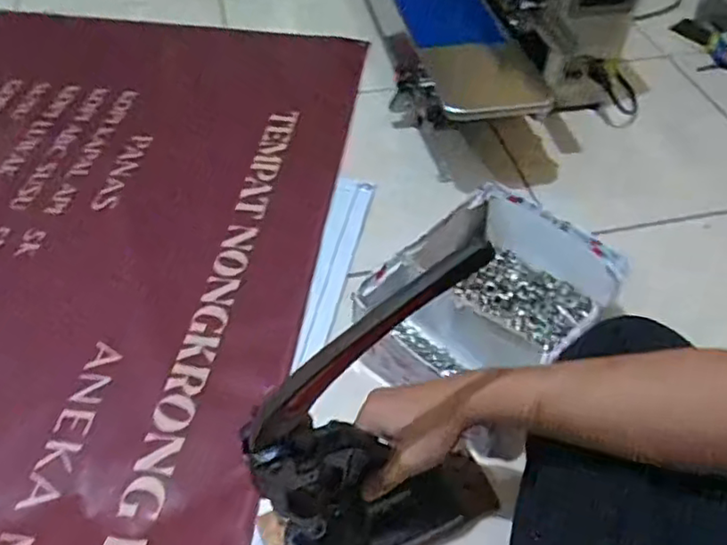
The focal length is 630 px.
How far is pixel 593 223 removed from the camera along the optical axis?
91.5 cm

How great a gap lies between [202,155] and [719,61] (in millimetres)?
958

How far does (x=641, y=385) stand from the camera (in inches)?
16.93

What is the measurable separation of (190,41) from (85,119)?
26.9 centimetres

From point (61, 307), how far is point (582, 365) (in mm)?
634

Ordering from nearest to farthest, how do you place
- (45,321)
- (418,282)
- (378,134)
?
(418,282) < (45,321) < (378,134)

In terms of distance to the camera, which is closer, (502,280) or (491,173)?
(502,280)

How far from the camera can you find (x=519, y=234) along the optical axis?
79.4cm

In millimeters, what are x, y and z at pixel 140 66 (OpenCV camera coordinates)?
(-434, -402, 1229)

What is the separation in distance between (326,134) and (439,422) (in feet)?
2.206

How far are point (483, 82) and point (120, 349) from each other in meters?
0.682

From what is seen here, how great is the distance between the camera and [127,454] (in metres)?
0.662

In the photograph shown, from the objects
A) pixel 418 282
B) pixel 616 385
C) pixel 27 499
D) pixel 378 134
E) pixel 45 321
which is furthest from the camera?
pixel 378 134

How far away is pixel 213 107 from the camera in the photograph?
1.071 meters

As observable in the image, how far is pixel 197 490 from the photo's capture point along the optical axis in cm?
64.1

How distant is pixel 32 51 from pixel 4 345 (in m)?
0.794

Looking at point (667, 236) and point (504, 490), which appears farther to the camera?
point (667, 236)

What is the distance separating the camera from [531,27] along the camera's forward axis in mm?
938

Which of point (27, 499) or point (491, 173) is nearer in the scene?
point (27, 499)

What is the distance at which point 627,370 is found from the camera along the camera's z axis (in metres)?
0.443

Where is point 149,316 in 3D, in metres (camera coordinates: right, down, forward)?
(-0.265, 0.054, 0.781)

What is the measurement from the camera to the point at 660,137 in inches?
40.86

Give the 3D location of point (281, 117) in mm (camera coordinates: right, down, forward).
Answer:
(-136, -259, 1050)
